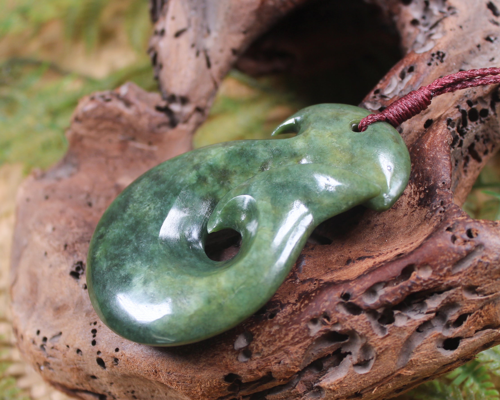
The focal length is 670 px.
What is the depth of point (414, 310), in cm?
9.9
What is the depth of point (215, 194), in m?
0.106
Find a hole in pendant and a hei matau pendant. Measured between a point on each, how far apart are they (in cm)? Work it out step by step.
Hole in pendant: at (223, 244), depth ≈ 10.9 cm
Hei matau pendant: at (239, 199), depth ≈ 9.9 cm
Gap in the image plane ≈ 0.8 cm
Depth gap = 10.9 - 9.9 = 1.0 cm
Total distance = sqrt(gap in the image plane^2 + depth gap^2) = sqrt(0.8^2 + 1.0^2) = 1.3 cm
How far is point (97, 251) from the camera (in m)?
0.103
